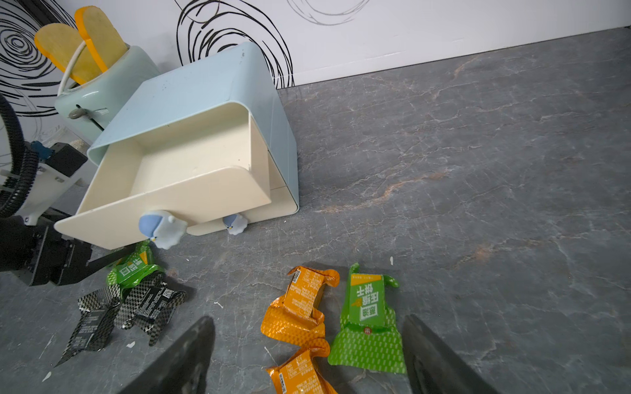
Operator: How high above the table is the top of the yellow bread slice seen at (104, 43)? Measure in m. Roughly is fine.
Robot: 0.24 metres.
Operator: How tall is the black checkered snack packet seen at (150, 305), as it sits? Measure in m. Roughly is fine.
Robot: 0.02 metres.
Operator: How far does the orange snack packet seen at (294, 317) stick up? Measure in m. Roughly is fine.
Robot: 0.02 metres.
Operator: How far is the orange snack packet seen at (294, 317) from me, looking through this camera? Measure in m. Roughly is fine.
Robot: 0.22 metres.
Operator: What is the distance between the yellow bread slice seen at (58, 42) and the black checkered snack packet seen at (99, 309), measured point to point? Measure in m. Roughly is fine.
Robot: 0.47 metres.
